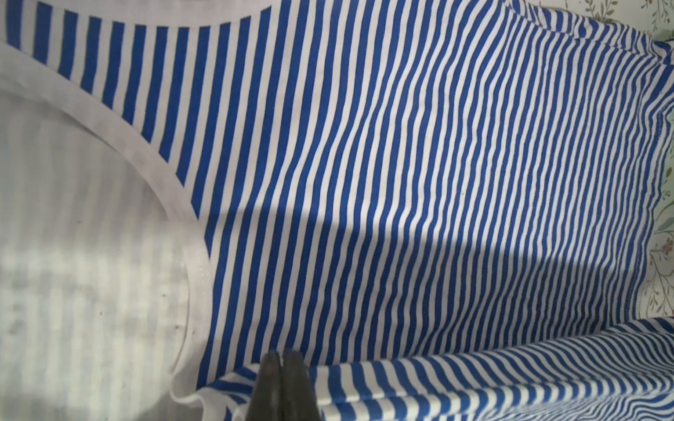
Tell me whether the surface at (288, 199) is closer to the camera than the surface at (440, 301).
yep
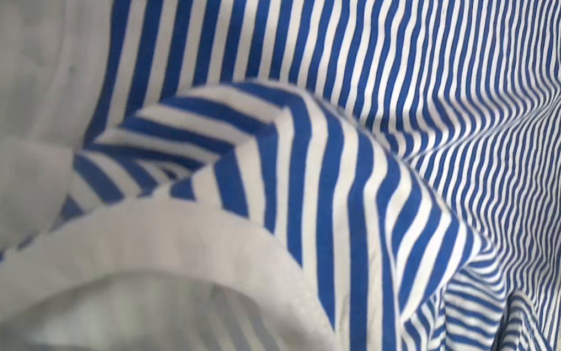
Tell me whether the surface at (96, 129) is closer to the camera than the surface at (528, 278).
yep
